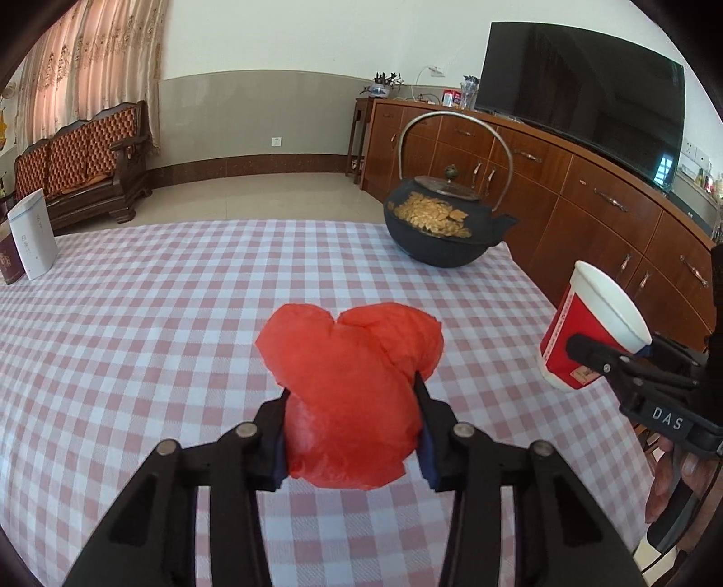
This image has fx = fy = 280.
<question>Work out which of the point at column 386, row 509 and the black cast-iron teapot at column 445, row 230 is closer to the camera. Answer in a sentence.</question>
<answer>For the point at column 386, row 509 versus the black cast-iron teapot at column 445, row 230, closer to the camera is the point at column 386, row 509.</answer>
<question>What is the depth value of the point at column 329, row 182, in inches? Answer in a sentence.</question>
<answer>The point at column 329, row 182 lies at roughly 84.7 inches from the camera.</answer>
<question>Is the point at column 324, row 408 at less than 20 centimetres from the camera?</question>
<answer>yes</answer>
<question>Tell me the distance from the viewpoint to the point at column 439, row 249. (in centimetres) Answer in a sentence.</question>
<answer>The camera sees the point at column 439, row 249 at a depth of 30.3 centimetres.</answer>
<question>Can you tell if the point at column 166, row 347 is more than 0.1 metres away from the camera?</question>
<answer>yes</answer>
